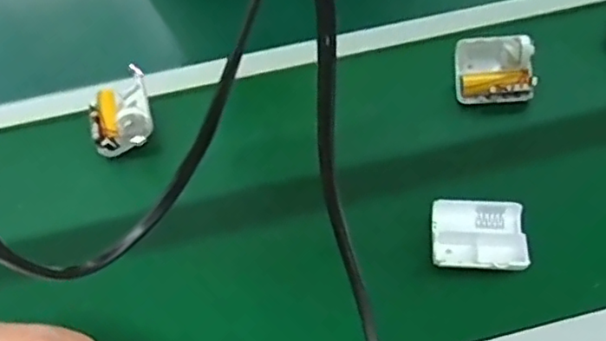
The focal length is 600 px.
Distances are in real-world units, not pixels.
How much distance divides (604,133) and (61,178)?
62.5 cm

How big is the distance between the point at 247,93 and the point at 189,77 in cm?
6.7

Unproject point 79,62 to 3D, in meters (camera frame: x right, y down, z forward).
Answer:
(-0.434, -0.202, 1.217)

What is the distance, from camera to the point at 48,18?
1.165m

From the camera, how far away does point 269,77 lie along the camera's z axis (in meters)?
0.713

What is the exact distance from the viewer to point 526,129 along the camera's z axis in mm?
679

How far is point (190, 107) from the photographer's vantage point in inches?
27.12

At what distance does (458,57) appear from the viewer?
0.672m

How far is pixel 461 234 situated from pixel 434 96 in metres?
0.204

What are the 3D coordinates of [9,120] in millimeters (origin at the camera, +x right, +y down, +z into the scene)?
(-322, -51, 681)

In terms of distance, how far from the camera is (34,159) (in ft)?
2.188

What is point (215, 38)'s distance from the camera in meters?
1.110

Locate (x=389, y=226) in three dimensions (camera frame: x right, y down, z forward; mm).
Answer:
(84, 56, 569)

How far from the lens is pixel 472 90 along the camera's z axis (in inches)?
25.57

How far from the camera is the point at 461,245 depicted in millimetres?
520

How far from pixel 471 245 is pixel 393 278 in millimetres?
75
